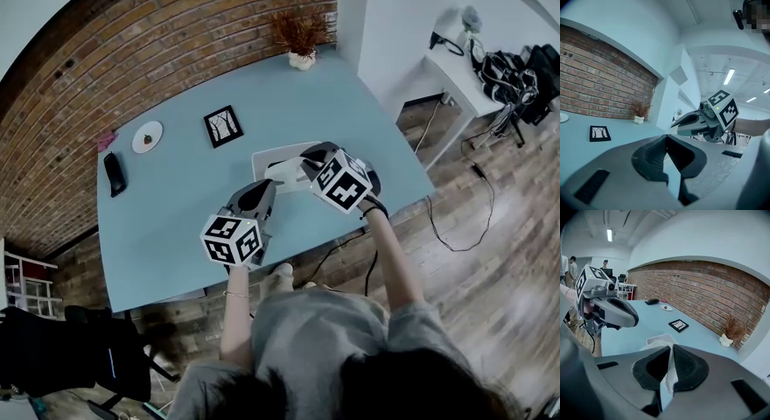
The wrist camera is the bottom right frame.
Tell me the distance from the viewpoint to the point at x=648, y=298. Around 1465 mm.
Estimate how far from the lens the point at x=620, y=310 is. Around 114 mm.
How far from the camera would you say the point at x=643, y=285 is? Around 1649 mm.
